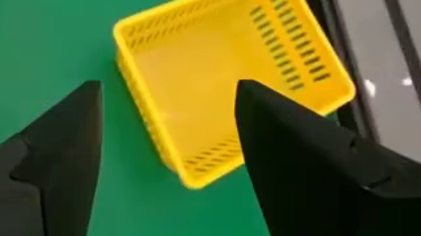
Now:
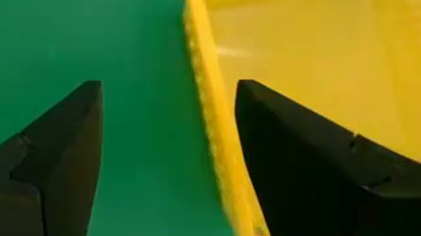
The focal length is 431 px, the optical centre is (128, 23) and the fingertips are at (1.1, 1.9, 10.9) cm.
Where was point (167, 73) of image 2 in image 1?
[114, 99]
